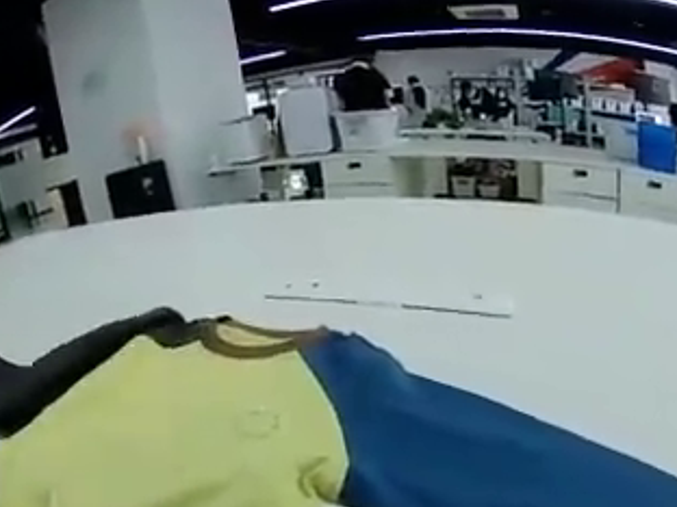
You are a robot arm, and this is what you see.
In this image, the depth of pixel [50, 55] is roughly 2.7 m.
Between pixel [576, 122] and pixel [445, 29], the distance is 2.1 m.
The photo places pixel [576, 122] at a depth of 4.9 m.
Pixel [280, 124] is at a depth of 2.5 m.
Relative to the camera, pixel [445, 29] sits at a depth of 5.6 m.
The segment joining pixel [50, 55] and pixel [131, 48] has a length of 0.8 m.
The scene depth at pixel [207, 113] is 2.9 m.
